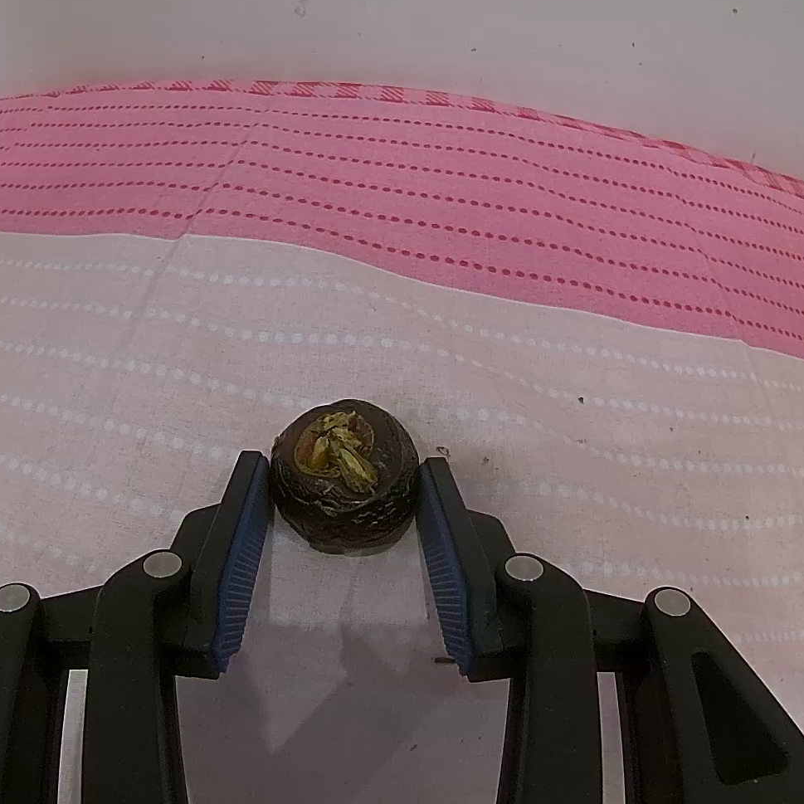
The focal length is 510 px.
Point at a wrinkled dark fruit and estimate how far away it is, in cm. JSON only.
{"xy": [344, 462], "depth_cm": 10.8}
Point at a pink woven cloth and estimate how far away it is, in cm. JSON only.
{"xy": [40, 312], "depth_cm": 16.2}
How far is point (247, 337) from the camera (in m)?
0.157
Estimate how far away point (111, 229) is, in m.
0.191
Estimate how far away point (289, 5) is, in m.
0.245
